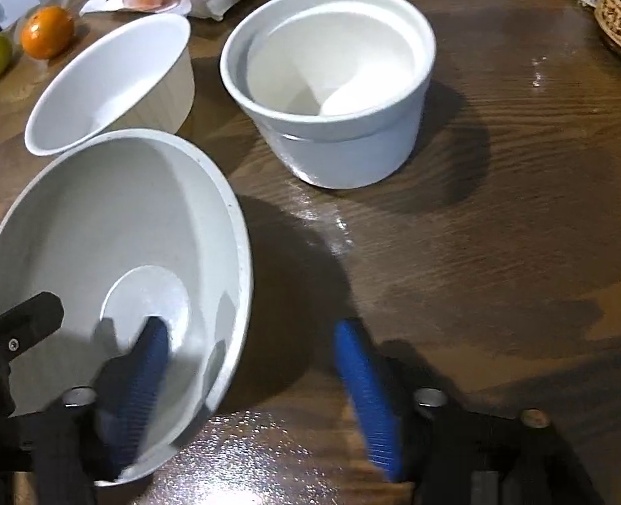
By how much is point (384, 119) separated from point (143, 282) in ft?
0.426

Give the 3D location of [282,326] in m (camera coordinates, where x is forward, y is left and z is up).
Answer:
(0.158, 0.012, -0.032)

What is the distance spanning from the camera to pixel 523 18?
0.192 metres

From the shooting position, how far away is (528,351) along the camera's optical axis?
0.135 m

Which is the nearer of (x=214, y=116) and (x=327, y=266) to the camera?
(x=327, y=266)

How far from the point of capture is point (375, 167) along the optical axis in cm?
15.0

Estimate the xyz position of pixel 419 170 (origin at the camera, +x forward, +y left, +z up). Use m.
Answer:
(0.170, -0.052, 0.037)

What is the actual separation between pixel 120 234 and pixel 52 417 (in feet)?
0.384

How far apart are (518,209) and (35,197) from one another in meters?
0.226

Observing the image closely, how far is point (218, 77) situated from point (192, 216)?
4.68 inches

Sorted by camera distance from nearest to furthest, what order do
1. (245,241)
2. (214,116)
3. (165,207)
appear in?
(245,241), (165,207), (214,116)

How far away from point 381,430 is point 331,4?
0.544 feet

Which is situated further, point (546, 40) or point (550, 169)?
point (546, 40)

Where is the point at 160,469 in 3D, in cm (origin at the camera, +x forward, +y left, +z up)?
(14.3, 6.4, -10.2)

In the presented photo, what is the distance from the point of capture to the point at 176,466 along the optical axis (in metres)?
0.143

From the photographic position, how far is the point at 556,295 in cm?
13.9

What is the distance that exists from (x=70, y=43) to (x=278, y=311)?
358 mm

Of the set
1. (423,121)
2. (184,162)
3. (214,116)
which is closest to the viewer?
(184,162)

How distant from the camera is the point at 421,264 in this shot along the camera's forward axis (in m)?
0.156

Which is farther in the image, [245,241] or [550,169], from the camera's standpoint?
[550,169]

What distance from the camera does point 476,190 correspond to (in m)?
0.162

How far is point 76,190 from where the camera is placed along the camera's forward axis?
0.493ft

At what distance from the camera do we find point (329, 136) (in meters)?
0.123
